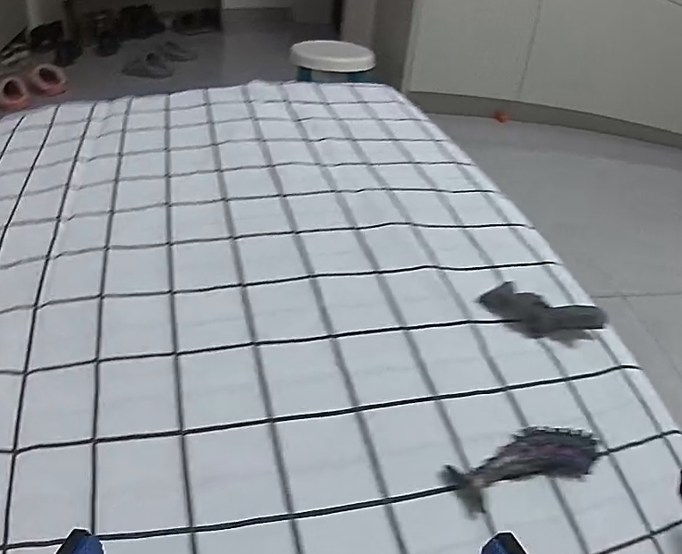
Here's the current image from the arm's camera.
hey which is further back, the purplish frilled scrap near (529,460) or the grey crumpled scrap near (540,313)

The grey crumpled scrap.

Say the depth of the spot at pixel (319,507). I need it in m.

0.198 m.

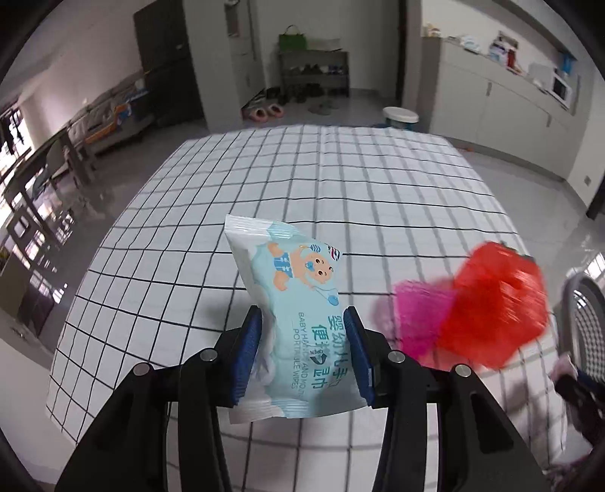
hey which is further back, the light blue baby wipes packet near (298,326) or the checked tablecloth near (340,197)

The checked tablecloth.

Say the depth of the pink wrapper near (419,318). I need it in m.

0.179 m.

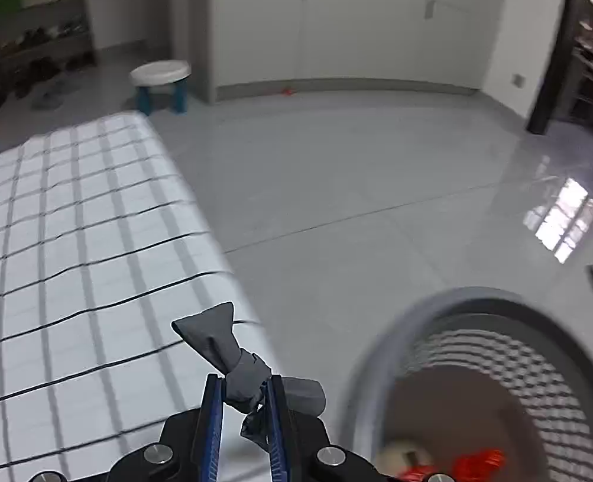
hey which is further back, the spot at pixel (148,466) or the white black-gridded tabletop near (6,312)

The white black-gridded tabletop near (6,312).

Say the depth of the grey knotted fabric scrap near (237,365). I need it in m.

0.134 m.

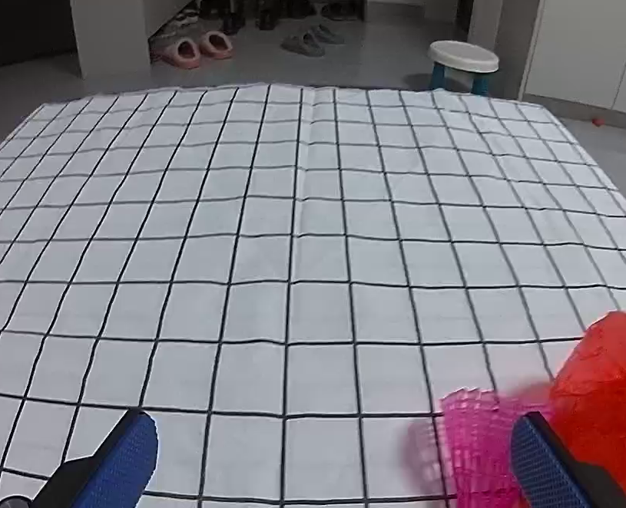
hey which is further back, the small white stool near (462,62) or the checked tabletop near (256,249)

The small white stool.

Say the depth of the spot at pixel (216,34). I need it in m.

2.010 m.

